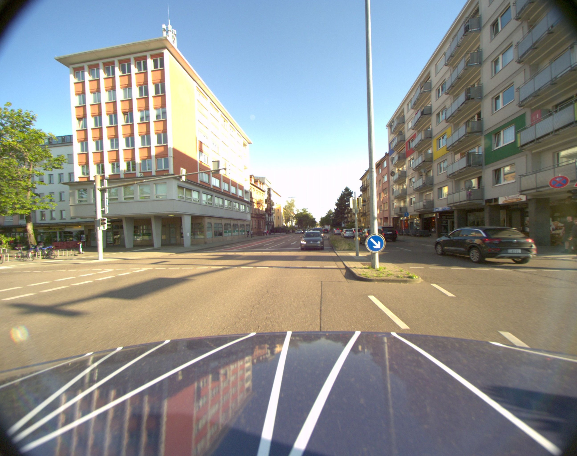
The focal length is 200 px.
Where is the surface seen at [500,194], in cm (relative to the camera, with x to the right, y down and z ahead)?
(1587, -265, 1522)

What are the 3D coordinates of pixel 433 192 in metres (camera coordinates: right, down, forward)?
(17.84, -4.75, 25.20)

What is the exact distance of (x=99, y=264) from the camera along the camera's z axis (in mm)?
13499

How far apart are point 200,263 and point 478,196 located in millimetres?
21907

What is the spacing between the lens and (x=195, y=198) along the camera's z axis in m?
26.7

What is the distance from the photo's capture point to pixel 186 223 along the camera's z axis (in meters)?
24.7

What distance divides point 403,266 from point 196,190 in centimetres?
2552

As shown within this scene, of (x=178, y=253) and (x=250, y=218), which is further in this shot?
(x=250, y=218)

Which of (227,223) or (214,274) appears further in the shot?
(227,223)

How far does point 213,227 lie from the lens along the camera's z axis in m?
30.9

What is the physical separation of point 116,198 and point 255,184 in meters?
30.5

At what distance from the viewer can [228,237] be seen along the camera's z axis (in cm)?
3595

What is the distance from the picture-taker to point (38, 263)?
15.5 m

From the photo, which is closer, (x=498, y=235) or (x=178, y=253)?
(x=498, y=235)

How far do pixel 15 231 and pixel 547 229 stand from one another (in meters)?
66.4

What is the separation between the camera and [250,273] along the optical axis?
8.09 meters

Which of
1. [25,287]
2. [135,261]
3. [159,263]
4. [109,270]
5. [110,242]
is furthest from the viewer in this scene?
[110,242]

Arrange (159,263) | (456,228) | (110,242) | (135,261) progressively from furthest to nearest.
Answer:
(110,242) > (456,228) > (135,261) > (159,263)

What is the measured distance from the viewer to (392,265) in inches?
356

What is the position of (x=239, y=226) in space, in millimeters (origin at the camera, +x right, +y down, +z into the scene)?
(-10167, -814, 40921)

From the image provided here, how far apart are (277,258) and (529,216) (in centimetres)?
1666

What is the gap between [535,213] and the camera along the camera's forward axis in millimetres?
13004

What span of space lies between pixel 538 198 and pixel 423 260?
949 cm
